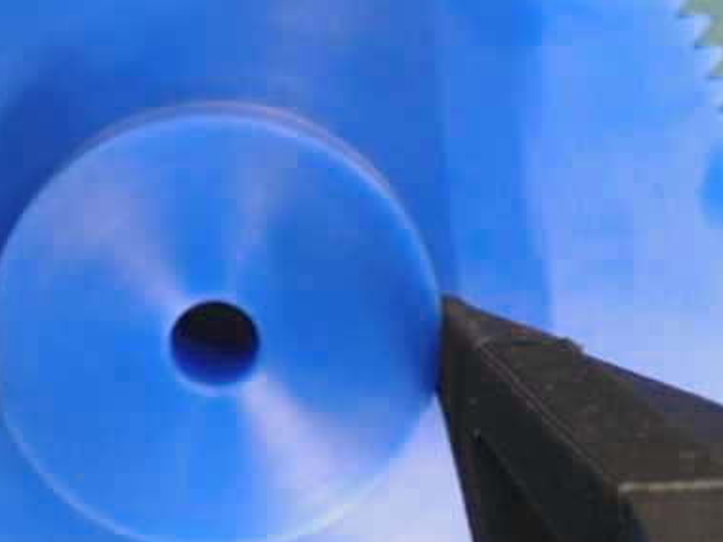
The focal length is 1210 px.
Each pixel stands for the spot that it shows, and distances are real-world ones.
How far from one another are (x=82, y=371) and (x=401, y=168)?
49mm

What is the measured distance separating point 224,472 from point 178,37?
0.188 feet

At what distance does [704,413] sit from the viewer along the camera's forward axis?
4.58 inches

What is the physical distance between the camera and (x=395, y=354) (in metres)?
0.16

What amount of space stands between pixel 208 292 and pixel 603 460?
2.57 inches

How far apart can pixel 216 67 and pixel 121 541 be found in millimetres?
70

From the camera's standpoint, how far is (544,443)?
0.12 m

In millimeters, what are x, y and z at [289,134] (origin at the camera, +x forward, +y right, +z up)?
(151, -9, 17)

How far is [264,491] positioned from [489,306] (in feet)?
0.13

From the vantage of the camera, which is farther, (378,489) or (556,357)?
(378,489)

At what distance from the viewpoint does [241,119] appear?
150 millimetres

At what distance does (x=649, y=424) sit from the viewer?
0.11 m

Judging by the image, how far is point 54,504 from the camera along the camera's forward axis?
17.1 cm

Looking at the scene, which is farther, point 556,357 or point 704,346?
point 704,346

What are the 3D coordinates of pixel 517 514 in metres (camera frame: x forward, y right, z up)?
(0.139, 0.018, -0.027)

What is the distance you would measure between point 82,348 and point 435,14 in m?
0.06

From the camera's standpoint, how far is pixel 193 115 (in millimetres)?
150

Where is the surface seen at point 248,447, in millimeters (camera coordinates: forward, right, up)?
(160, -15, -23)

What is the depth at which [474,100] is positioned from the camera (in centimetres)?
16.0

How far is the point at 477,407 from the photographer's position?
140mm
